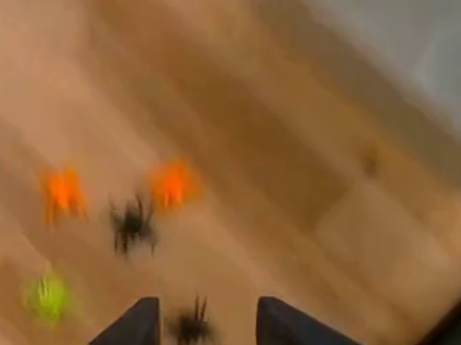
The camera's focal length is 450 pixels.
> To stop the tiny black plastic spider @ column 192, row 333 from being pushed sideways into the green spider @ column 49, row 292, which side of the tiny black plastic spider @ column 192, row 333 should a stopper go on, right or left, as the camera sees it?
left
> To reach the green spider @ column 49, row 292 starting at the tiny black plastic spider @ column 192, row 333, which would be the wrong way to move in the image, left or right?
right
